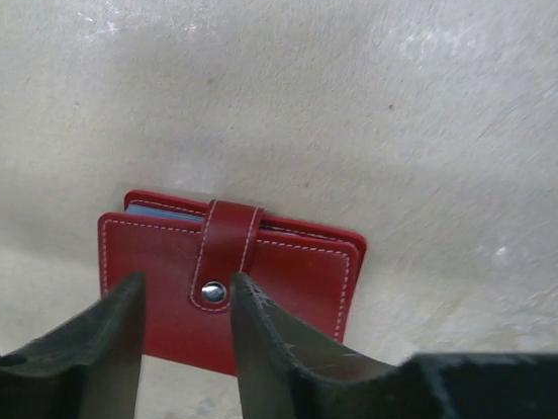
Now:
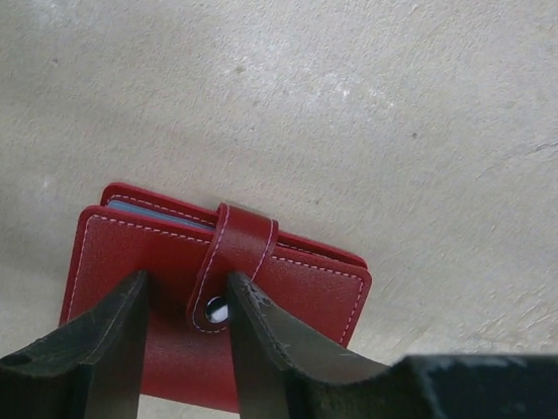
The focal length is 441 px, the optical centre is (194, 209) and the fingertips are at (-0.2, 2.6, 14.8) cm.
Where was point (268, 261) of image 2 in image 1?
[257, 246]
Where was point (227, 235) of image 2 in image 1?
[215, 227]
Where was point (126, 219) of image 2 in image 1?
[132, 220]
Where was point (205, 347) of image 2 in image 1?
[206, 324]
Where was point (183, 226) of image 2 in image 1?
[177, 221]
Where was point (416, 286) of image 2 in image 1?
[435, 259]
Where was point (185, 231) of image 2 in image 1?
[179, 225]
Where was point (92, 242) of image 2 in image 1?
[109, 240]
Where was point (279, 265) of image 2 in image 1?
[272, 248]
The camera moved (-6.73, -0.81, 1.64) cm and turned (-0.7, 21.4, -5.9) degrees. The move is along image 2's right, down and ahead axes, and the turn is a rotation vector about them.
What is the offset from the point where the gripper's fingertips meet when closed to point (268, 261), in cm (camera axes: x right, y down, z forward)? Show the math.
Match in image 1: (257, 246)
Lens distortion: small
With the camera's turn undone = (257, 246) rotated by (0.7, -21.4, 5.9) degrees = (86, 239)
Parallax in x = 86 - 268 = -182 px
Pixels from centre = 86 - 194 = -108 px
Depth = (focal length · move right - pixels from centre · move ahead) / parallax = (441 · (-6.73) - (-108) · 1.64) / (-182) = (-2967.93 - (-177.12)) / (-182) = -2790.81 / (-182) = 15.3 cm
Right of the camera = (x - centre x) · depth / focal length = (268 - 194) · 15.3 / 441 = 2.6 cm
Down from the camera = (y - centre y) · depth / focal length = (261 - 209) · 15.3 / 441 = 1.8 cm
From the fingertips = (right, down, depth) - fingertips = (2.6, 1.8, 15.3) - (-0.2, 2.6, 14.8) = (2.8, -0.8, 0.5) cm
Between the fingers? maybe
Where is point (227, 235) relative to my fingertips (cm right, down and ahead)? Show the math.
Match in image 1: (215, 227)
Lens distortion: small
With the camera's turn undone = (215, 227) rotated by (0.7, -21.4, 5.9) degrees = (43, 216)
Parallax in x = 43 - 227 = -184 px
Pixels from centre = 43 - 194 = -151 px
Depth = (focal length · move right - pixels from centre · move ahead) / parallax = (441 · (-6.73) - (-151) · 1.64) / (-184) = (-2967.93 - (-247.64)) / (-184) = -2720.29 / (-184) = 14.8 cm
Right of the camera = (x - centre x) · depth / focal length = (227 - 194) · 14.8 / 441 = 1.1 cm
Down from the camera = (y - centre y) · depth / focal length = (235 - 209) · 14.8 / 441 = 0.9 cm
From the fingertips = (right, down, depth) - fingertips = (1.1, 0.9, 14.8) - (-0.2, 2.6, 14.8) = (1.3, -1.7, 0.0) cm
Between the fingers? maybe
